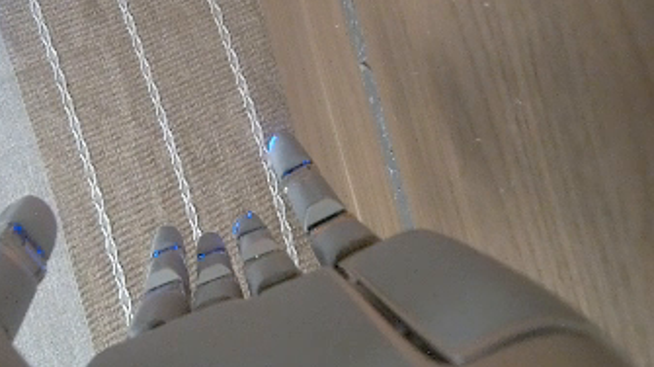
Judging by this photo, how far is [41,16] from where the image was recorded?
1.536 ft

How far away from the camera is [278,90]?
533 millimetres

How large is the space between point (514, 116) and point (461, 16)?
1.68 inches

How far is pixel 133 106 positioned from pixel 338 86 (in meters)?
0.271

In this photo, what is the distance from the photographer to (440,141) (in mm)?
238

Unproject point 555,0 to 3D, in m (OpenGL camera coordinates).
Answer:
(0.064, 0.050, -0.156)

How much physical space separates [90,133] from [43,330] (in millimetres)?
223

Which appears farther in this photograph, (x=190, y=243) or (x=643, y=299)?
(x=190, y=243)

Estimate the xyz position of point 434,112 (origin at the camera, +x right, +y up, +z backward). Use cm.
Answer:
(4.7, 3.1, -23.6)

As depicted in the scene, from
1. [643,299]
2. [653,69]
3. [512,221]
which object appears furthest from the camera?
[512,221]

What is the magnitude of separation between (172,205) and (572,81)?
41.8 cm

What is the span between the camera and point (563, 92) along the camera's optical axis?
0.164 meters

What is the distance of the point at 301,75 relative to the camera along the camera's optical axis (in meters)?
0.442

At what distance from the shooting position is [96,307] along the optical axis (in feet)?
1.500

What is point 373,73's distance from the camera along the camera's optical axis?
28.8 cm

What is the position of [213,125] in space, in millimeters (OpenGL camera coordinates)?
(-136, 64, -510)

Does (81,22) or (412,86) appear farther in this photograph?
(81,22)

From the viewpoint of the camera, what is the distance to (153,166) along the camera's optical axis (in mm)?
487

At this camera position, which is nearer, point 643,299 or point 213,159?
point 643,299

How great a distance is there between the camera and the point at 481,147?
21.0cm

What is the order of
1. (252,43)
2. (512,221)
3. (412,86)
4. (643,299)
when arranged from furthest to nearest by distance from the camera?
(252,43), (412,86), (512,221), (643,299)

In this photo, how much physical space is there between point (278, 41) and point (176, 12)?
0.448 ft

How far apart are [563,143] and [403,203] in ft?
0.443
